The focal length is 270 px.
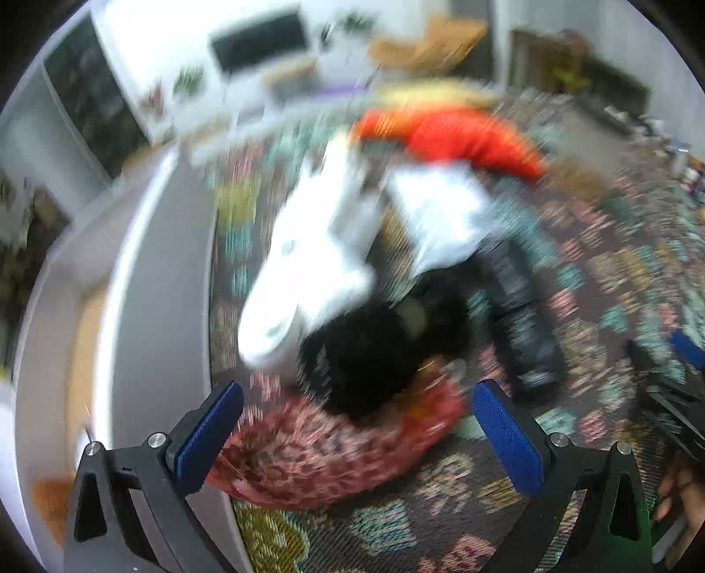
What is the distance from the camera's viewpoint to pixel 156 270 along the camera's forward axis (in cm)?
15.0

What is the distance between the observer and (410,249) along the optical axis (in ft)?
0.719

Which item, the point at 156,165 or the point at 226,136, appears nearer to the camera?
the point at 156,165

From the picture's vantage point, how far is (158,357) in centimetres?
13.1

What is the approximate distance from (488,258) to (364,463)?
0.143 metres

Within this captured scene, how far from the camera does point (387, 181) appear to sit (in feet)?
0.885

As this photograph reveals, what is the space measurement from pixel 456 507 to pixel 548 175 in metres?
0.360

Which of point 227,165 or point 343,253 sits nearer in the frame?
point 343,253

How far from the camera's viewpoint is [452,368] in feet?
0.546

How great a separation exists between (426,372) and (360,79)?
2.848 m

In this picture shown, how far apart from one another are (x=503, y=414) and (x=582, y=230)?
0.249 m

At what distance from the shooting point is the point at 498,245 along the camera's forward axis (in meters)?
0.162

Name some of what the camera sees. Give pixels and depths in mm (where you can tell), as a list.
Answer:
- white plush (309, 265): 146 mm
- red patterned mesh bag (326, 450)
- black fluffy toy (375, 353): 104 mm
- grey-white bin wall (154, 309): 140 mm
- black plastic roll (520, 318): 140 mm
- orange fish plush (458, 137): 241 mm

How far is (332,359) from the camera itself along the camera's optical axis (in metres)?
0.102

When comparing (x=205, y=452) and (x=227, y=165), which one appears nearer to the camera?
(x=205, y=452)

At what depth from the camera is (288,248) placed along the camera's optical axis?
0.158 meters

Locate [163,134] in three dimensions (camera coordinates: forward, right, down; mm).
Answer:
(1827, -1946, -1701)

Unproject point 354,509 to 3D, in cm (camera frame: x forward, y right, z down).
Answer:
(12.9, -0.1, 12.4)
